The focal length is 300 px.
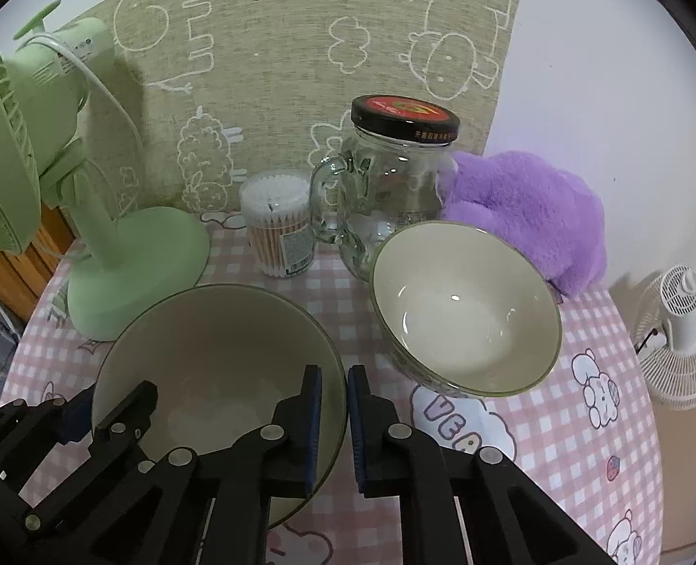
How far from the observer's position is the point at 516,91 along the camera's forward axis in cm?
21.2

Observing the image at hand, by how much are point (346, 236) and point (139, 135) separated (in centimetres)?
25.2

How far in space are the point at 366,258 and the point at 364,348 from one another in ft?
0.24

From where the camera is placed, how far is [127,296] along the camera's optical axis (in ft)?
0.66

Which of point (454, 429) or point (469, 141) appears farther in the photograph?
point (469, 141)

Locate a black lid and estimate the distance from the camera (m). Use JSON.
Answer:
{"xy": [405, 121], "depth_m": 0.148}

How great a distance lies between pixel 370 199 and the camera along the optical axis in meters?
0.20

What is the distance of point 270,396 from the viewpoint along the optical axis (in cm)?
15.7

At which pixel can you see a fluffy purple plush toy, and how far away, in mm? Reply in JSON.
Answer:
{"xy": [531, 222], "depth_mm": 226}

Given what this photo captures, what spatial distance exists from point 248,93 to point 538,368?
307mm

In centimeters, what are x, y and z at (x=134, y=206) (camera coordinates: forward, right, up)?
(28.2, -25.9, 9.8)

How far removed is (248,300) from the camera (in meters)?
0.15

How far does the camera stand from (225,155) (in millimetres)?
265

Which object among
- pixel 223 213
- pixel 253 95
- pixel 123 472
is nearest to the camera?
pixel 123 472

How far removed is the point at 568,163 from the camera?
263 millimetres

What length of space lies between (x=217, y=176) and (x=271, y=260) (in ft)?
0.44

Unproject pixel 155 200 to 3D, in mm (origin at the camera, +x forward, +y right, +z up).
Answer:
(290, -229, 103)

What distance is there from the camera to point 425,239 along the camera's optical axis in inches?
7.69

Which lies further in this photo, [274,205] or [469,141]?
[469,141]
